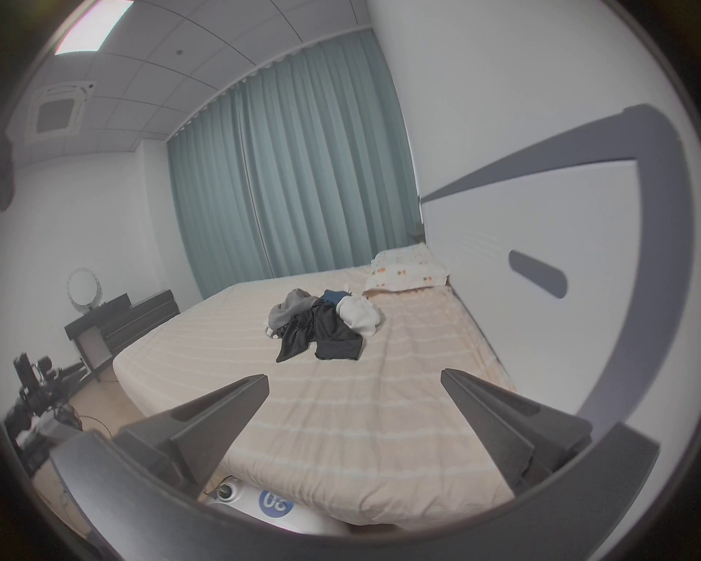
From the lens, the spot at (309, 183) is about 68 inches away.
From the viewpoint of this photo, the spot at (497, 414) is 2 inches away.
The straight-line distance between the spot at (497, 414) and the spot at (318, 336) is 25 inches.
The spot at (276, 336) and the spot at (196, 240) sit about 104 inches from each other.
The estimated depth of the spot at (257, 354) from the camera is 25 inches.
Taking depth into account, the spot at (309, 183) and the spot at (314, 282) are 41 inches apart.
